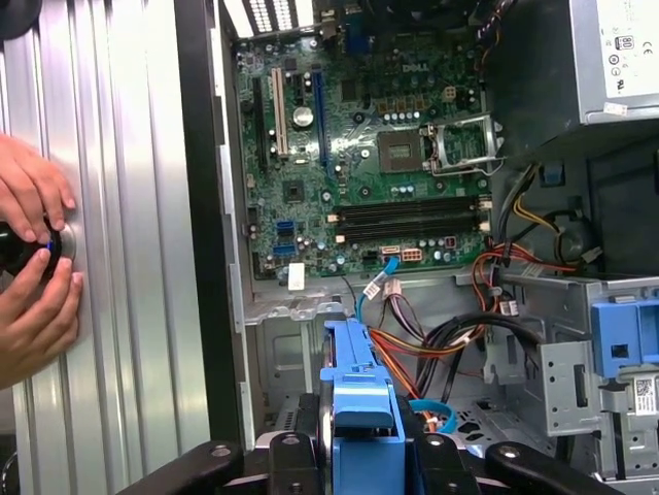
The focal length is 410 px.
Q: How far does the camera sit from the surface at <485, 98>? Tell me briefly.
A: About 408 millimeters from the camera.
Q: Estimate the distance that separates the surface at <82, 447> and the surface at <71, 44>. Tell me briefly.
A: It's about 429 millimeters.
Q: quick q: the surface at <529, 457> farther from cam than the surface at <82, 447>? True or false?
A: False.
